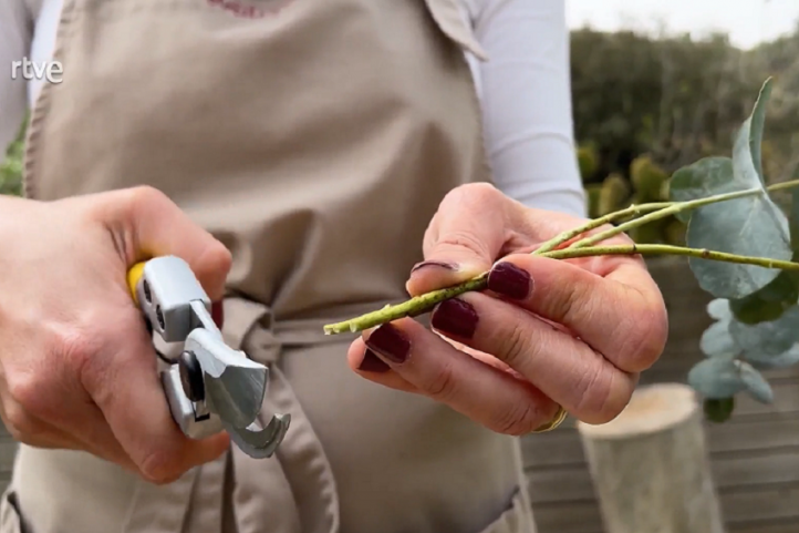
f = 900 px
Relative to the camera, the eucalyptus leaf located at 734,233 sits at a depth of 28.1 cm.
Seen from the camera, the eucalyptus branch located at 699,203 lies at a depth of 28.1 cm.
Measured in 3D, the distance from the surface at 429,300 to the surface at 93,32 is 24.8 cm.
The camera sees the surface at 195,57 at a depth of 41.7 cm.
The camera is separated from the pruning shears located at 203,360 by 24.2 cm.
